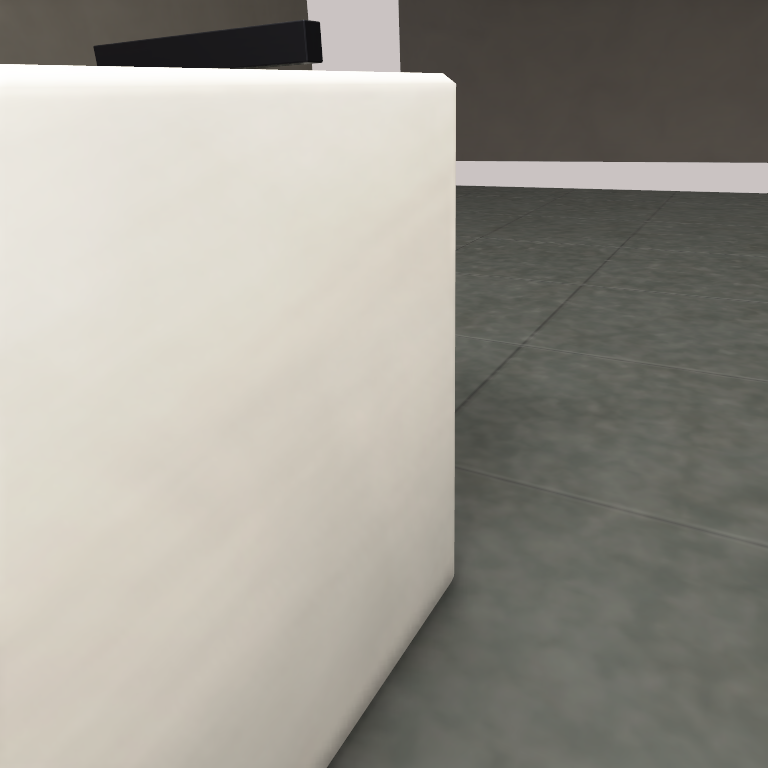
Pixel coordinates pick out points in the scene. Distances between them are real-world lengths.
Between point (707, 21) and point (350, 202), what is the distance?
5.631 m

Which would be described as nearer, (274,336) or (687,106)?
(274,336)

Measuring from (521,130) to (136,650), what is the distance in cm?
610.9

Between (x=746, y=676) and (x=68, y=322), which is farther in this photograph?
(x=746, y=676)

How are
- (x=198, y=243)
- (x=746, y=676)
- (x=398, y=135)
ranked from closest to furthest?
(x=198, y=243)
(x=398, y=135)
(x=746, y=676)

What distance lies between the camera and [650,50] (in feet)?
16.553

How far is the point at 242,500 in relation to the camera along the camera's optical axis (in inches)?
16.56

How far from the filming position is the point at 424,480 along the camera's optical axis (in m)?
0.685

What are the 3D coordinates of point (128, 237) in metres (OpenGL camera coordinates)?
(-0.125, 0.072, -0.309)

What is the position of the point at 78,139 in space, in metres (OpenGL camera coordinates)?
(-0.135, 0.108, -0.278)

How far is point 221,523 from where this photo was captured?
15.99 inches

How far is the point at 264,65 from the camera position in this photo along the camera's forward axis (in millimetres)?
702

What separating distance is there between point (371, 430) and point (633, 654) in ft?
1.378

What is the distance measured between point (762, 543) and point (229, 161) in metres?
0.869

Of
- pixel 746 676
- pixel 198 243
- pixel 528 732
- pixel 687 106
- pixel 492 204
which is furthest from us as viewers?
pixel 687 106

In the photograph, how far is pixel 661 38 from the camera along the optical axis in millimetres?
4979

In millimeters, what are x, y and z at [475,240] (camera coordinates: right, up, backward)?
(401, 629, -2767)

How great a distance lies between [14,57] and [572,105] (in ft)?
14.215

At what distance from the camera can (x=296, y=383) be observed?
45.1cm

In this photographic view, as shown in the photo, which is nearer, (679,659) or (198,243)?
(198,243)

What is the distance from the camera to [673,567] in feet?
2.741

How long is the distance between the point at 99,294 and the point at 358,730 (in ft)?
1.739

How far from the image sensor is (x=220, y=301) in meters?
0.371
